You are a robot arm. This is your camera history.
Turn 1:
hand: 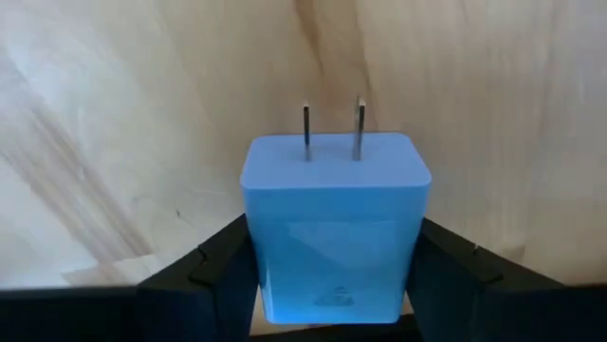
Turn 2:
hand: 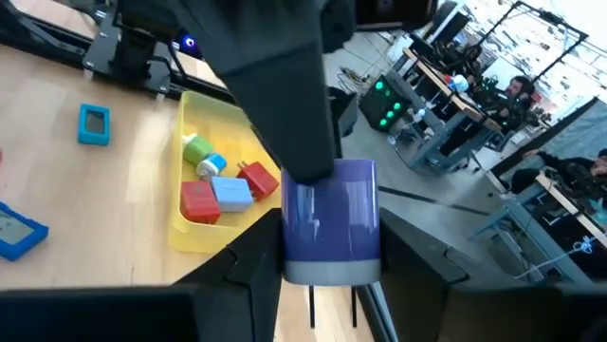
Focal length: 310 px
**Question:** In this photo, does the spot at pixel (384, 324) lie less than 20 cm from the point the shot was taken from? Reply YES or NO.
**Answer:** NO

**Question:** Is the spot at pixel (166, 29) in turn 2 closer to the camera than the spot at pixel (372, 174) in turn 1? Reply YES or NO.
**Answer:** NO

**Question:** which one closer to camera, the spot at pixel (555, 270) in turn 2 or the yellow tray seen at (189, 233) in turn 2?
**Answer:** yellow tray seen at (189, 233) in turn 2

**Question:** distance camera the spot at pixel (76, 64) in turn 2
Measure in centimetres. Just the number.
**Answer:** 47.5

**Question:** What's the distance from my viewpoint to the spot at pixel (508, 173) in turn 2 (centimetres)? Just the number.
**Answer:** 435.1

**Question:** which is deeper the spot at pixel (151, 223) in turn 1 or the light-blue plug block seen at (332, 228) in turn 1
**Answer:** spot at pixel (151, 223) in turn 1

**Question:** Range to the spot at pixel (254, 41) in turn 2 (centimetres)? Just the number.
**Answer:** 8.1

